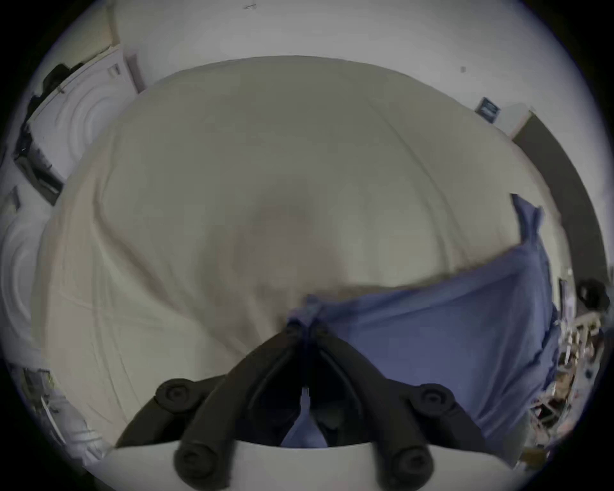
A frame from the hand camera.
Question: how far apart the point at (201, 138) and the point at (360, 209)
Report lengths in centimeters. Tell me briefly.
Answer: approx 20.2 centimeters

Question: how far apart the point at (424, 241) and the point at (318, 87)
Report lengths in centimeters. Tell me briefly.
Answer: approx 32.1 centimeters

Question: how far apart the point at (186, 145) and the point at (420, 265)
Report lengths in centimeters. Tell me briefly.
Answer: approx 28.1 centimeters

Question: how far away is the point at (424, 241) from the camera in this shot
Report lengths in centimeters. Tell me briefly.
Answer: 14.1 centimeters from the camera.

